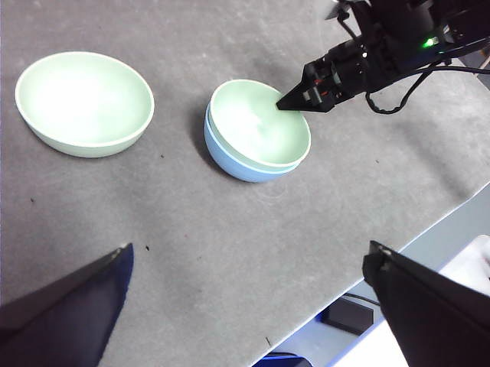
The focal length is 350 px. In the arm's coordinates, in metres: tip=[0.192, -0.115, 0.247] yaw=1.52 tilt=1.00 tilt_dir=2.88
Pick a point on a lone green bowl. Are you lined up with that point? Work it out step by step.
Lone green bowl: at (84, 104)
Spot straight below the gripper: (168, 357)
Gap right in the picture: about -0.138 m
Gap up in the picture: about 0.269 m
Picture right, in the arm's axes = (cos(yaw), sin(yaw)) = (cos(1.52), sin(1.52)) = (0.051, 0.999)
Picture up, in the arm's axes = (-sin(yaw), cos(yaw)) = (-0.999, 0.051)
Move = gap right * picture right + gap up * picture up = -0.138 * (0.051, 0.999) + 0.269 * (-0.999, 0.051) = (-0.276, -0.124) m
Target = tip + move = (0.192, -0.115) + (-0.276, -0.124) = (-0.084, -0.239) m
Distance to move = sqrt((-0.276)^2 + (-0.124)^2) = 0.303 m
Lined up (within 0.02 m)? 0.303 >= 0.02, so no
